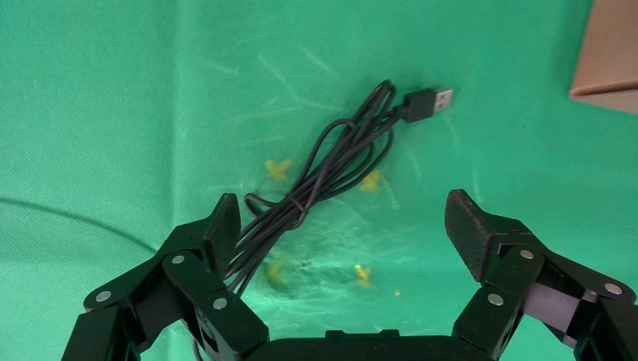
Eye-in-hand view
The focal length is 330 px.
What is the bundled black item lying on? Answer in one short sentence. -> It is lying on a green surface.
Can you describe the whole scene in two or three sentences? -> A bundled black cable with a USB plug lies on a green surface marked with pale scratches and yellow spots. The black jaws of a gripper reach in from the bottom of the view. Part of a brown object shows in the upper right corner.
Which is closer to where the photo was taken from, point 452,313 or the rectangular USB plug at 428,101? Use a full sentence. -> Between the rectangular USB plug at 428,101 and point 452,313, the nearer to the camera turns out to be the rectangular USB plug at 428,101.
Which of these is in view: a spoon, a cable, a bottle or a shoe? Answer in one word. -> Cable
